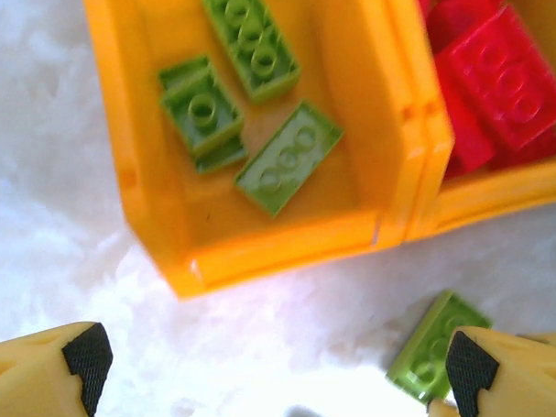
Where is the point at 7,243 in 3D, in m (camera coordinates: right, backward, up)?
(-0.156, -0.204, -0.020)

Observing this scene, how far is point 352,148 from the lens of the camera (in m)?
0.202

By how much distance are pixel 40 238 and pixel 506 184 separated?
257 millimetres

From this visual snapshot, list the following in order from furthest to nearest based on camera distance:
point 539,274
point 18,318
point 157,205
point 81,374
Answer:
point 539,274
point 18,318
point 157,205
point 81,374

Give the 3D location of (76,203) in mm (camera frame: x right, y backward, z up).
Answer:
(-118, -209, 3)

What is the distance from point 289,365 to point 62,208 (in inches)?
6.38

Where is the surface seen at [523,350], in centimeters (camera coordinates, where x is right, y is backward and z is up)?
(5.2, -7.6, -3.0)

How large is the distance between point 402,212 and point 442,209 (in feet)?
0.090

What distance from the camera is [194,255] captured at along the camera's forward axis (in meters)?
0.169

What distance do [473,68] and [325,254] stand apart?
12.2cm

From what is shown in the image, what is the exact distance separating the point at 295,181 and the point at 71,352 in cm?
14.4

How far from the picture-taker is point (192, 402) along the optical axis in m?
0.206

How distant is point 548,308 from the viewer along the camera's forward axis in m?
0.226

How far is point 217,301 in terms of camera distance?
211 mm

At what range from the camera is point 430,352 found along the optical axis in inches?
8.15

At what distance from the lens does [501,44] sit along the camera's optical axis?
0.596ft

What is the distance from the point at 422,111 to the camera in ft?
0.477

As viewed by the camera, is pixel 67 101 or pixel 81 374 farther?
pixel 67 101

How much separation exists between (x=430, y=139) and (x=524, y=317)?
0.512 ft

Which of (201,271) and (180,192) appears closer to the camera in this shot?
(201,271)

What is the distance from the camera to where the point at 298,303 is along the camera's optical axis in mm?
215

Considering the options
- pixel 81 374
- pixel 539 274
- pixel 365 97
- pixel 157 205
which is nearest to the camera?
pixel 81 374

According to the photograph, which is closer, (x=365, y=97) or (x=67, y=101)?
(x=365, y=97)
